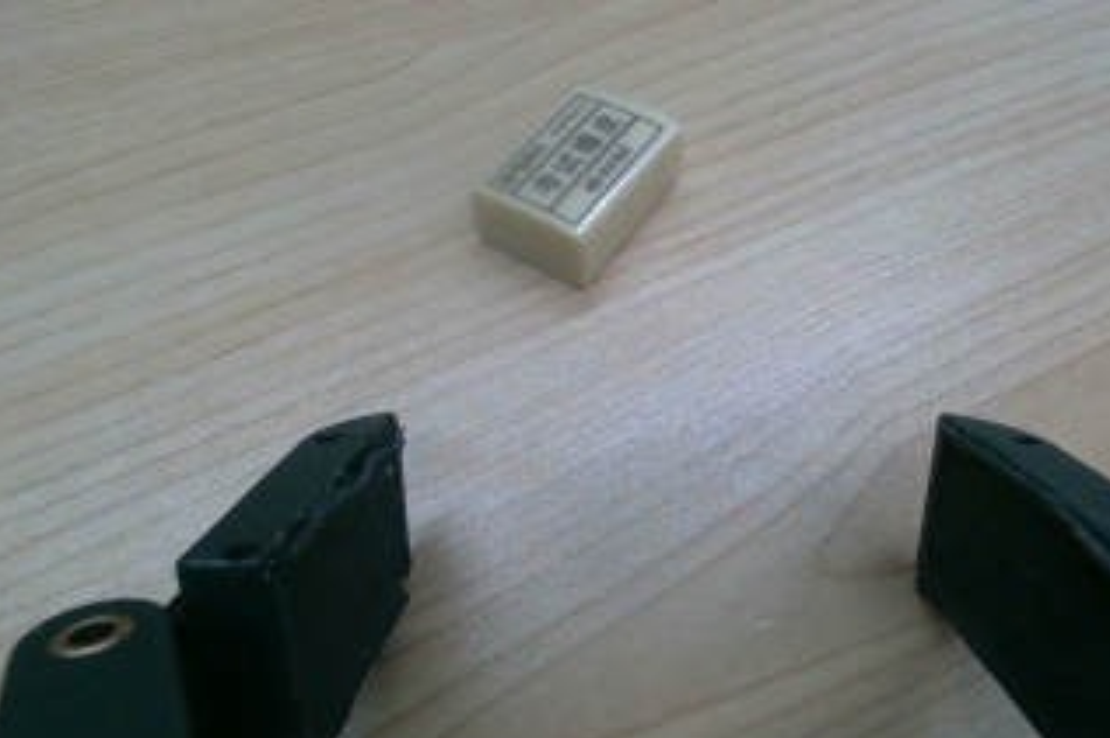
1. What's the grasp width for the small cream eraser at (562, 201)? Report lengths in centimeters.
Approx. 2.3cm.
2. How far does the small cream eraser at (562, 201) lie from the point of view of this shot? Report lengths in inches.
Approx. 4.8in.
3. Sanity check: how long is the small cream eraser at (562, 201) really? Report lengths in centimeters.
Approx. 3.4cm.
